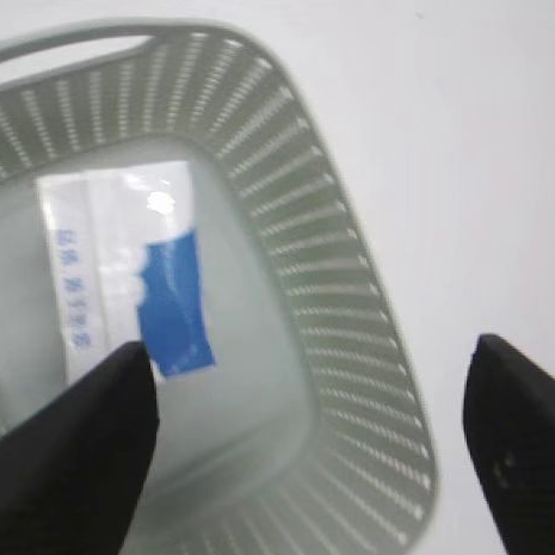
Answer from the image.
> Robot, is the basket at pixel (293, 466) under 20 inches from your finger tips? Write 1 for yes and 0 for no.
1
